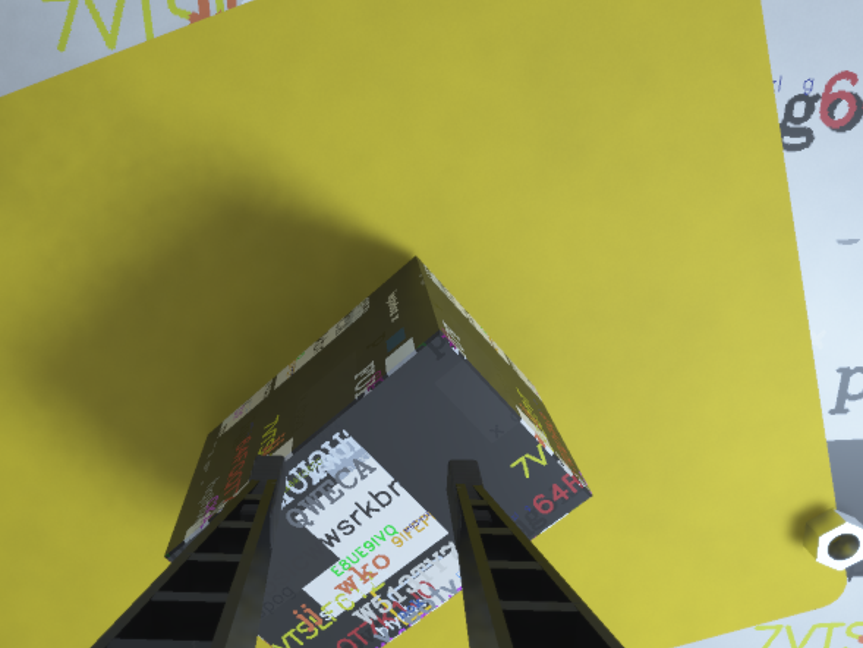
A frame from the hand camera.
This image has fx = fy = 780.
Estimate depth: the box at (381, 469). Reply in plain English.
About 8 in from the camera.
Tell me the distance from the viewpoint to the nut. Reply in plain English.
Looks like 12 in.
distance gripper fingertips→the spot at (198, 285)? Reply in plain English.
The spot at (198, 285) is 5 in away.
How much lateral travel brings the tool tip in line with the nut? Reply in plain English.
Probably 7 in right.
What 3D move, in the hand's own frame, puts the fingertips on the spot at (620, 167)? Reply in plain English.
The fingertips need to go 3 in right, 2 in up and 4 in forward.
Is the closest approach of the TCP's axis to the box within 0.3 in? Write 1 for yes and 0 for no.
0
